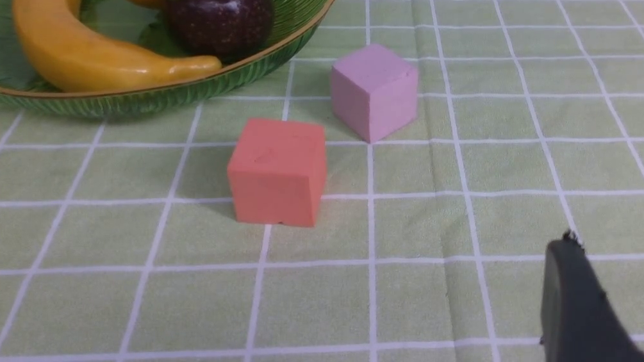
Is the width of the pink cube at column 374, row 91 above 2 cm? Yes.
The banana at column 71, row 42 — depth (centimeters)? ~32.2 cm.
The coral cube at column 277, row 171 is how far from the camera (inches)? ~10.0 in.
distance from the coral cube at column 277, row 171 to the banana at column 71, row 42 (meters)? ~0.159 m.
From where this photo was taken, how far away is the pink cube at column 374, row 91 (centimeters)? ~30.2 cm.
